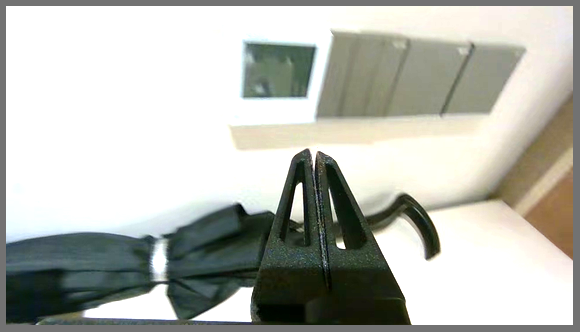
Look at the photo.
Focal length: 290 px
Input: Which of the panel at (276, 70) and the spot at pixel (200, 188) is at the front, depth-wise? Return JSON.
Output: {"estimate": "panel at (276, 70)"}
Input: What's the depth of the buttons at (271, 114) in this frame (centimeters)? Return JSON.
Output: {"estimate_cm": 26.9}
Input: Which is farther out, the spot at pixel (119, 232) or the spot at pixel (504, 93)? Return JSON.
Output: {"estimate": "spot at pixel (504, 93)"}
